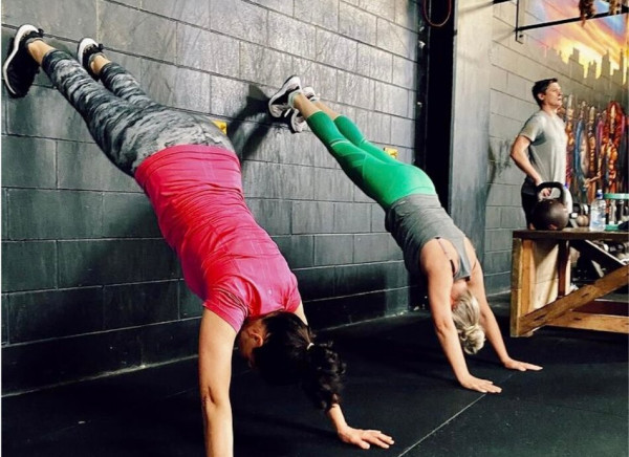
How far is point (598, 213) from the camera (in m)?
4.04
